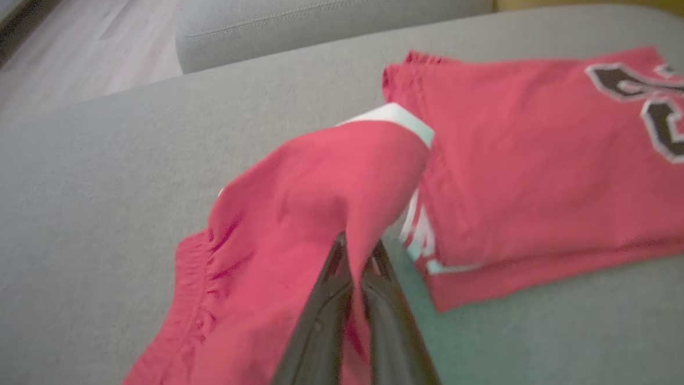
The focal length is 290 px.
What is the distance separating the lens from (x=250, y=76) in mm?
328

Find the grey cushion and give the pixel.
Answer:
(98, 188)

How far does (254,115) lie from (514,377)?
11.01 inches

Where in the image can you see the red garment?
[283,228]

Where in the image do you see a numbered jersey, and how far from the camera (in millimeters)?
(563, 159), 156 millimeters

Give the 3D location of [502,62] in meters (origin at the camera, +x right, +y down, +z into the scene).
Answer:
(0.112, -0.091, 0.202)

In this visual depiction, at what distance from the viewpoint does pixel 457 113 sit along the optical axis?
0.177 m

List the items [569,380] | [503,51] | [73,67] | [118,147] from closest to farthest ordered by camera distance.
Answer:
[569,380]
[503,51]
[118,147]
[73,67]

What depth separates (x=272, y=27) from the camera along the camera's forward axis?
19.22 inches

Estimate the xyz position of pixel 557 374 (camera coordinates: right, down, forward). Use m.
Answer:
(0.112, 0.094, 0.133)

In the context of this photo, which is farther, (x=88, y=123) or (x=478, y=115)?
(x=88, y=123)

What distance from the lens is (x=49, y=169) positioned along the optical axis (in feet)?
1.045

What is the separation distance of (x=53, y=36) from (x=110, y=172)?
87.21 inches

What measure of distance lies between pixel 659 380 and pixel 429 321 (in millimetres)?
118

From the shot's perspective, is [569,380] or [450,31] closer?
[569,380]

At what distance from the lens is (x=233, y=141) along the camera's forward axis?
0.264 metres

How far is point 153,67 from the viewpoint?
3.927 feet

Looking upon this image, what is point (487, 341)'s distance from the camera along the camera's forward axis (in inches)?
5.76

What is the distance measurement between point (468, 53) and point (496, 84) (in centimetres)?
10.4

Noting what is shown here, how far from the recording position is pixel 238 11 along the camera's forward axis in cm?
49.7
